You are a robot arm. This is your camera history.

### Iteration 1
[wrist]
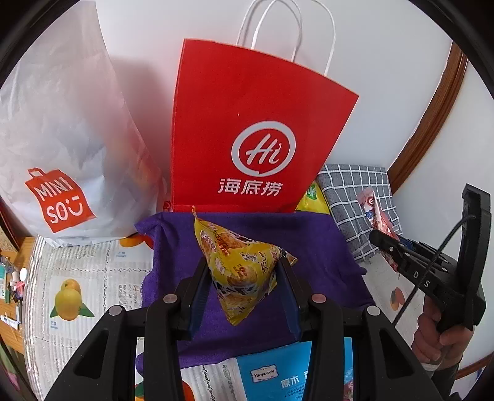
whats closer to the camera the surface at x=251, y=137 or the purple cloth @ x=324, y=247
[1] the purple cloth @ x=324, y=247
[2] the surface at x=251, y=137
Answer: 2
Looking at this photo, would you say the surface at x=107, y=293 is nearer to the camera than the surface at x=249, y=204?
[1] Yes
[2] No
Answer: 1
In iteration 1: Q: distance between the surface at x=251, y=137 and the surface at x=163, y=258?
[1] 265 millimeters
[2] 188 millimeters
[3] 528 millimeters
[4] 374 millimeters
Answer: 2
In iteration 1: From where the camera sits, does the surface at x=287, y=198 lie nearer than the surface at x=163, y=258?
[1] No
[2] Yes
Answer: 1

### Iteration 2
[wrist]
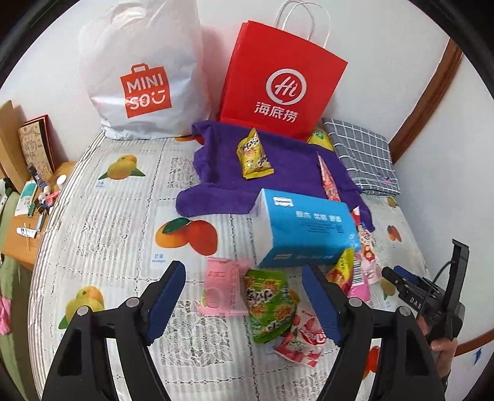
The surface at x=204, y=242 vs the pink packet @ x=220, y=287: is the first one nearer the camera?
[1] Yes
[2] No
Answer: 2
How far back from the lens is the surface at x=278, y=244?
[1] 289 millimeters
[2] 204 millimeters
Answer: 2

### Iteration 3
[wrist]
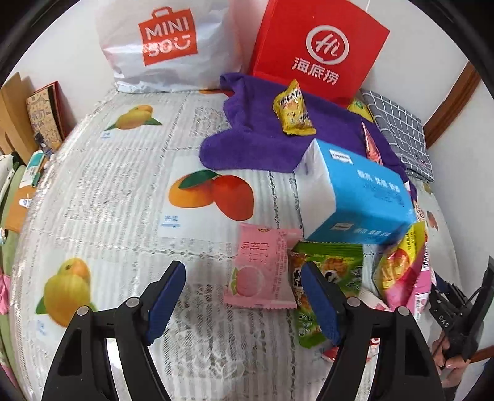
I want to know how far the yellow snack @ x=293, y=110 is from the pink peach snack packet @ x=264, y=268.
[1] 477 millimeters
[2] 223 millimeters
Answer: 2

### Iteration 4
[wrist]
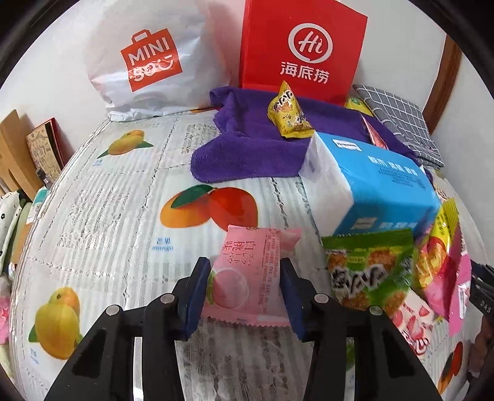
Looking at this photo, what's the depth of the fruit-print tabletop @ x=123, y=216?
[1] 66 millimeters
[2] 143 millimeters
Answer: 2
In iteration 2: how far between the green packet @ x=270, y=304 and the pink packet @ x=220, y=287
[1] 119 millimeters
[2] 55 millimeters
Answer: 2
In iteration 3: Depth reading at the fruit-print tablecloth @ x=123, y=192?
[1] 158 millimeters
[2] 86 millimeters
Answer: 1
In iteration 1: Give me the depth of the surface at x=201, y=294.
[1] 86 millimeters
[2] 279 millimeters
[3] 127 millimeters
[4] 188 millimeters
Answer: 1
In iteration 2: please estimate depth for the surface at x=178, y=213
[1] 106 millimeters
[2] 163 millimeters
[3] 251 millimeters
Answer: 3
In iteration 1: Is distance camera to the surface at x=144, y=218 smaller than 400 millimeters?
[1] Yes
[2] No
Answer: 1
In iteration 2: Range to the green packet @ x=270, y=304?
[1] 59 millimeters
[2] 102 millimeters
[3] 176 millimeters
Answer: 3
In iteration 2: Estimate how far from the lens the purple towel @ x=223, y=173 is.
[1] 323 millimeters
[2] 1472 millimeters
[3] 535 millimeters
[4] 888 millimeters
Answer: 1
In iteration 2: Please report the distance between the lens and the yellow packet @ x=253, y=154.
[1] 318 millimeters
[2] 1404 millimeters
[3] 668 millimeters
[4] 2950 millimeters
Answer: 1
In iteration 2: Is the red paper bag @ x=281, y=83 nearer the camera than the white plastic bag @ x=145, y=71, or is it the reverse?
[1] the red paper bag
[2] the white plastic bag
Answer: 2
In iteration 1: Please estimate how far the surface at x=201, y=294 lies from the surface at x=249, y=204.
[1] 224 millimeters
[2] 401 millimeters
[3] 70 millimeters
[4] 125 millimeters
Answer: 1
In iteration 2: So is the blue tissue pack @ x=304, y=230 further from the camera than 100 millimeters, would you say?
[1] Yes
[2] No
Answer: 1
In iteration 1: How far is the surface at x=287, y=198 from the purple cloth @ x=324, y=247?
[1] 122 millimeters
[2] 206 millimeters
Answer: 1
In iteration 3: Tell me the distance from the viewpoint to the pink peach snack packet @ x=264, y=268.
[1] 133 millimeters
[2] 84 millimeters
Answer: 1
